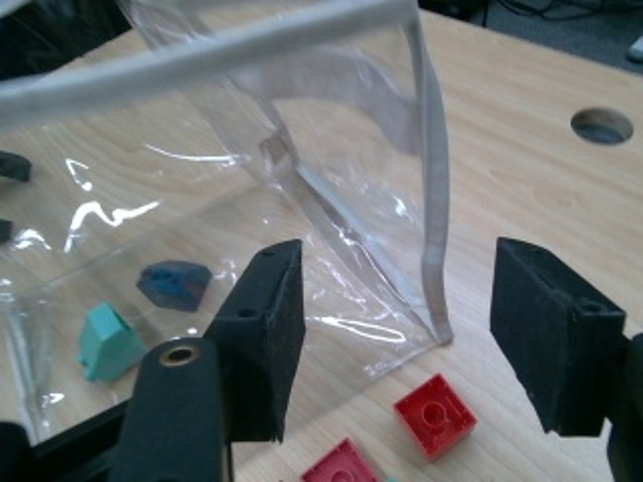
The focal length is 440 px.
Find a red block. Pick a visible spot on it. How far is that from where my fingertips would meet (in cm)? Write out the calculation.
Where the fingertips would meet: pixel (397, 266), depth ≈ 11.2 cm
Red block: pixel (439, 420), depth ≈ 22.9 cm
Forward = object depth − fingertip depth = 22.9 − 11.2 = 11.7 cm
Right of the fingertips ≈ 3.1 cm
Down from the fingertips ≈ 8.8 cm
Straight-line distance = √(forward² + right² + down²) = √(11.7² + 3.1² + 8.8²) = 15.0 cm
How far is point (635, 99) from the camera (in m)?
0.385
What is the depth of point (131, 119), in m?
0.444
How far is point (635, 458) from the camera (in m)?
0.064
